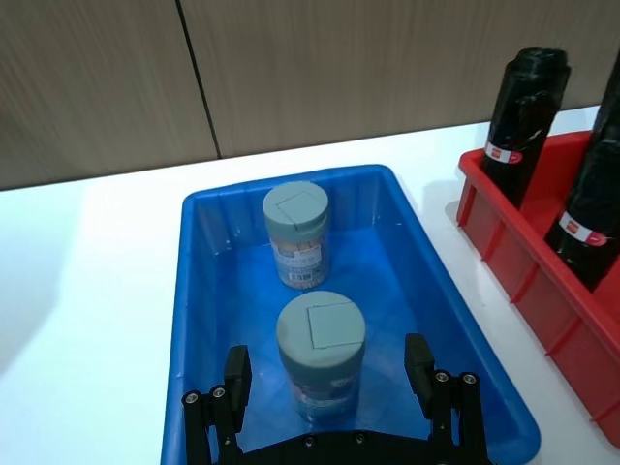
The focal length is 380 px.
Q: Need depth of the point at (529, 30) from the camera. Tell me briefly.
A: 43 cm or so.
Q: which is nearer, the point at (64, 300) or the point at (304, 406)
Tell me briefly.
A: the point at (304, 406)
Q: What's the z-distance of the point at (374, 159) from the camera? Tell me briefly.
A: It's 46 cm away.
Q: how far apart the point at (304, 406) and the point at (374, 159)
Tell me briefly.
A: My estimate is 31 cm.
Q: In this image, which is closer: the point at (17, 295) or the point at (29, 158)? Tell me briefly.
A: The point at (17, 295), I think.
Q: Please report the distance between the lens and the point at (469, 294). Tell me briefly.
A: Somewhere near 31 cm.
